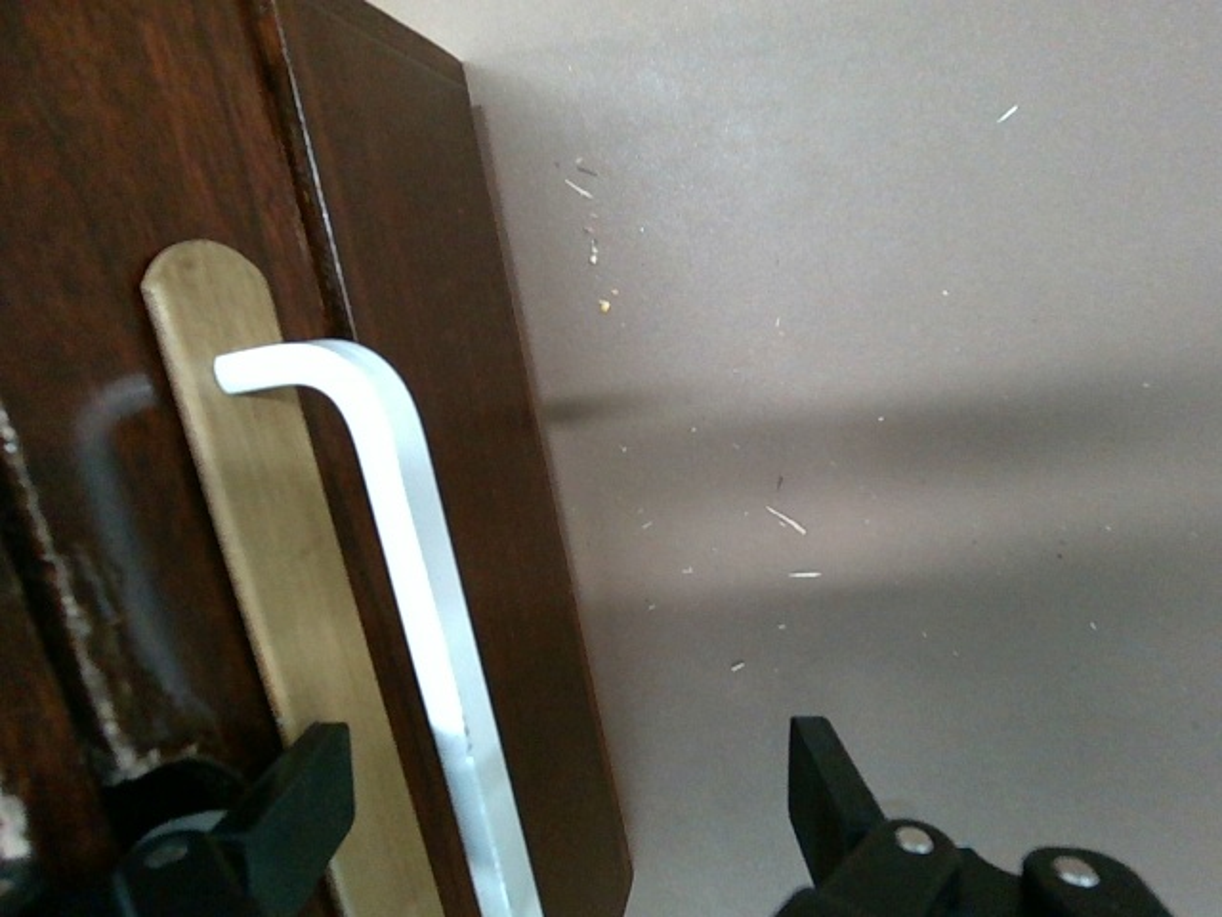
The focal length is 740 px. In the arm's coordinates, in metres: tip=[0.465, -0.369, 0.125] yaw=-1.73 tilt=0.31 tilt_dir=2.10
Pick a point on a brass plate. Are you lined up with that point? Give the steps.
Brass plate: at (249, 574)
Spot straight below the gripper: (673, 531)
Offset right in the image ≈ -0.051 m
Offset up in the image ≈ 0.049 m (as if seen from straight overhead; perspective puts the point's pixel below the landing spot)
Image right, in the arm's axes = (cos(yaw), sin(yaw)) = (cos(-1.73), sin(-1.73)) = (-0.159, -0.987)
Image up, in the arm's axes = (-sin(yaw), cos(yaw)) = (0.987, -0.159)
Move = offset right · image right + offset up · image up = -0.051 · (-0.159, -0.987) + 0.049 · (0.987, -0.159) = (0.056, 0.043) m
Goal = tip + move = (0.465, -0.369) + (0.056, 0.043) = (0.521, -0.326) m
Distance to move = √(0.056² + 0.043²) = 0.071 m
Lined up (within 0.02 m)? 0.071 ≥ 0.02, so no
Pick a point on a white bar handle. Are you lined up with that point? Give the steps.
White bar handle: at (411, 554)
Spot straight below the gripper: (673, 531)
Offset right in the image ≈ -0.023 m
Offset up in the image ≈ 0.052 m (as if seen from straight overhead; perspective puts the point's pixel below the landing spot)
Image right, in the arm's axes = (cos(yaw), sin(yaw)) = (cos(-1.73), sin(-1.73)) = (-0.159, -0.987)
Image up, in the arm's axes = (-sin(yaw), cos(yaw)) = (0.987, -0.159)
Move = offset right · image right + offset up · image up = -0.023 · (-0.159, -0.987) + 0.052 · (0.987, -0.159) = (0.055, 0.014) m
Goal = tip + move = (0.465, -0.369) + (0.055, 0.014) = (0.520, -0.355) m
Distance to move = √(0.055² + 0.014²) = 0.057 m
Lined up (within 0.02 m)? 0.057 ≥ 0.02, so no
